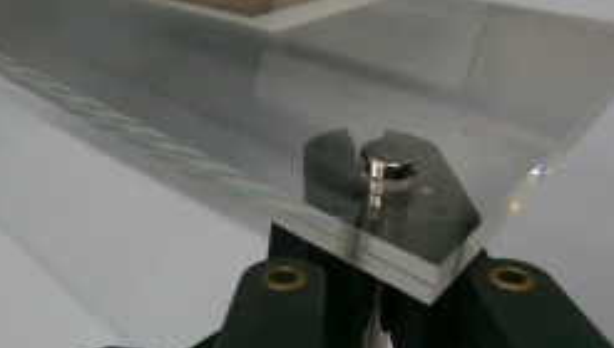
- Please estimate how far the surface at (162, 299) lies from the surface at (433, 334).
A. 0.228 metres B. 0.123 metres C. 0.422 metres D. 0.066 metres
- B
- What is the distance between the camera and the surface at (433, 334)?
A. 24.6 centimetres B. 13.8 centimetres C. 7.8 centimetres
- C
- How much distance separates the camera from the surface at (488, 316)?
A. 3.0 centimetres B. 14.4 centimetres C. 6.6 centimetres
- C
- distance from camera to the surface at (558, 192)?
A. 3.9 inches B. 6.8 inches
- B
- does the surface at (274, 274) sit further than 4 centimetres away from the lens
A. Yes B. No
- A
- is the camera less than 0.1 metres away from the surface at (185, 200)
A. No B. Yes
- A
